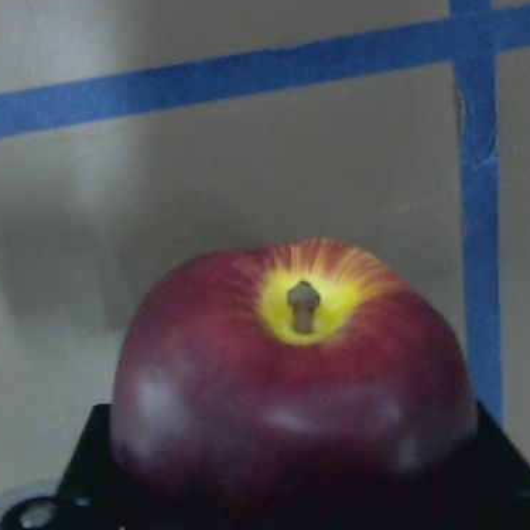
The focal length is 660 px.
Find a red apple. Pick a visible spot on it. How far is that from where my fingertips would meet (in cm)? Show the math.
Where the fingertips would meet: pixel (283, 428), depth ≈ 16.0 cm
Red apple: pixel (287, 368), depth ≈ 12.8 cm
Forward = object depth - fingertip depth = 12.8 - 16.0 = -3.2 cm
Right of the fingertips ≈ -0.2 cm
Down from the fingertips ≈ -2.3 cm
Straight-line distance = √(forward² + right² + down²) = √((-3.2)² + (-0.2)² + (-2.3)²) = 3.9 cm
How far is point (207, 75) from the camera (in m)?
0.16
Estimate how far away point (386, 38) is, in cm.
15.7
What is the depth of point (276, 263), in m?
0.15
